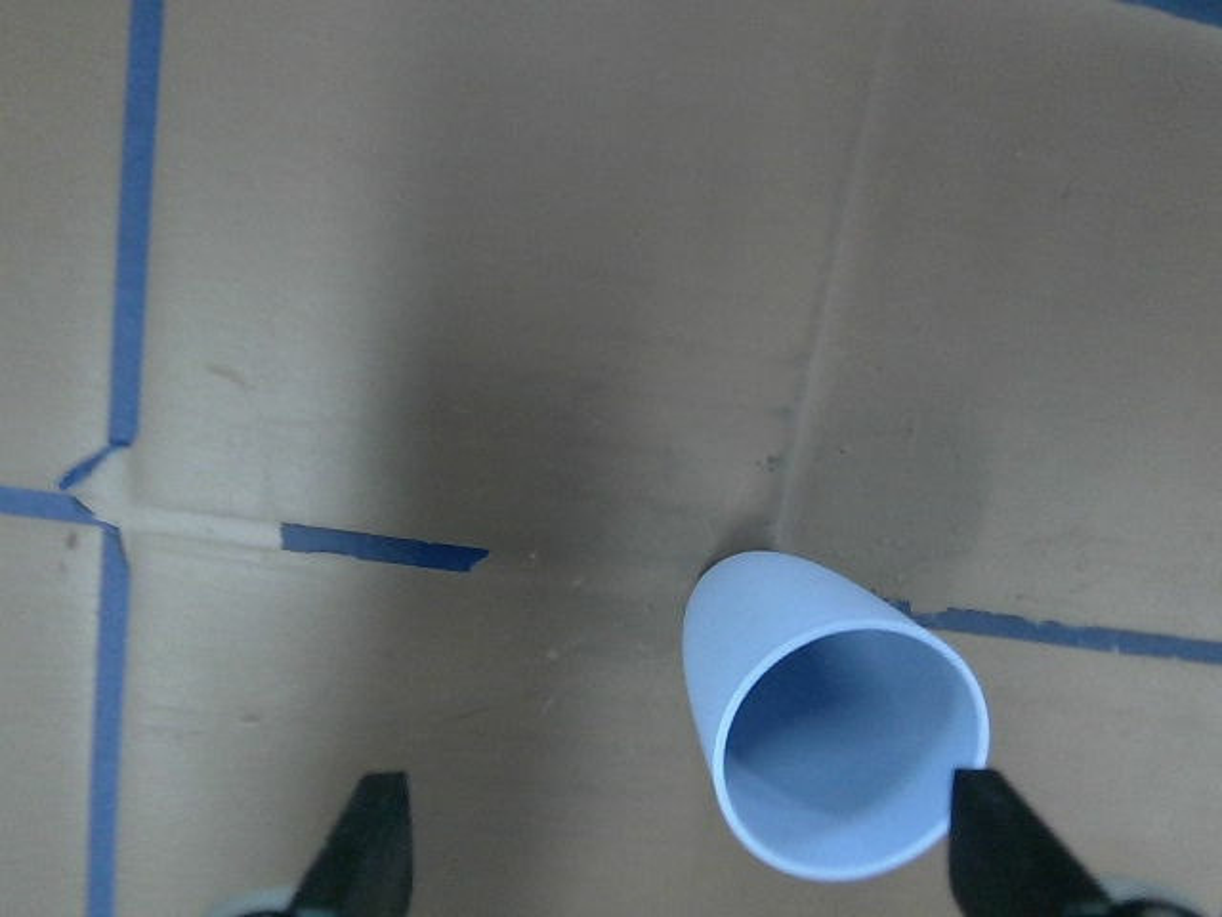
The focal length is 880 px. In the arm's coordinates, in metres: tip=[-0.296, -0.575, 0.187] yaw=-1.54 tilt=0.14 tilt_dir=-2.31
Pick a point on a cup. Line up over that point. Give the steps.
Cup: pixel (837, 715)
Where the gripper would land: (600, 515)
Offset right in the picture ~ 0.083 m
Offset up in the picture ~ -0.068 m
Picture right, in the arm's axes = (cos(yaw), sin(yaw)) = (cos(-1.54), sin(-1.54)) = (0.031, -1.000)
Picture up, in the arm's axes = (-sin(yaw), cos(yaw)) = (1.000, 0.031)
Move = offset right * picture right + offset up * picture up = 0.083 * (0.031, -1.000) + (-0.068) * (1.000, 0.031) = (-0.065, -0.085) m
Target = tip + move = (-0.296, -0.575) + (-0.065, -0.085) = (-0.361, -0.660) m
Length of the move = sqrt((-0.065)**2 + (-0.085)**2) = 0.107 m
Lined up already (within 0.02 m)? 0.107 >= 0.02, so no
